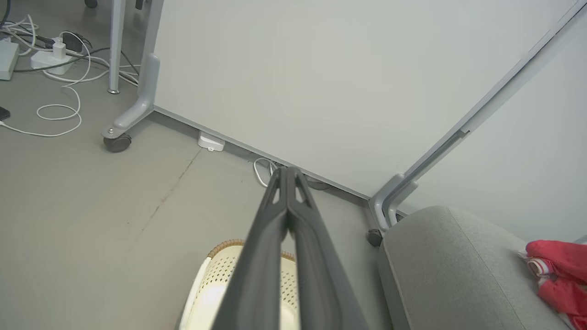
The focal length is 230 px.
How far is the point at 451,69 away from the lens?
25.51 inches

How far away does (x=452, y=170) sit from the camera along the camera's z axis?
2.827ft

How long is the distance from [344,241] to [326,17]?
0.72m

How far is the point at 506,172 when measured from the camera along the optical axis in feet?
2.79

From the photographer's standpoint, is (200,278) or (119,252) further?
(119,252)

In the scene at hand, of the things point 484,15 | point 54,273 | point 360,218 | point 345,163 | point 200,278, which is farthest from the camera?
point 360,218

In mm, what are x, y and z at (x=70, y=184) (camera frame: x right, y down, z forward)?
(-535, 62, 511)

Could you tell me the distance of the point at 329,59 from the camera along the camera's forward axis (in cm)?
64.4

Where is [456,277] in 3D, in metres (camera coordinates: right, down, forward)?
(0.362, 0.265, 0.478)

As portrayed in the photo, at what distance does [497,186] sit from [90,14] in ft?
7.38

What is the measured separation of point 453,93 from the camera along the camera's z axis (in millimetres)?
690

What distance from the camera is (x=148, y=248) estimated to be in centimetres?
49.3

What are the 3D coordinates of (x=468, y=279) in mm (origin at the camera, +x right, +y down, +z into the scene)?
(375, 260, 460)

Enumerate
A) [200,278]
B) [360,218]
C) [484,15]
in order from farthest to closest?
[360,218] > [484,15] > [200,278]

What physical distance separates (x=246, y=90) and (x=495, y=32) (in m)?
0.73

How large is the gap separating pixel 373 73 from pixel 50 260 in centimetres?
87.4

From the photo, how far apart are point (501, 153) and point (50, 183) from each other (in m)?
1.38

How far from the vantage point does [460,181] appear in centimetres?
89.1

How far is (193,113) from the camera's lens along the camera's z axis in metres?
0.76

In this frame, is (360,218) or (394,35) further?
(360,218)

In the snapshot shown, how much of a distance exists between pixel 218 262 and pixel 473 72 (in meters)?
0.86

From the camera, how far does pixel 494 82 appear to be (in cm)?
66.5

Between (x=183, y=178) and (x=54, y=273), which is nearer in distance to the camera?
(x=54, y=273)
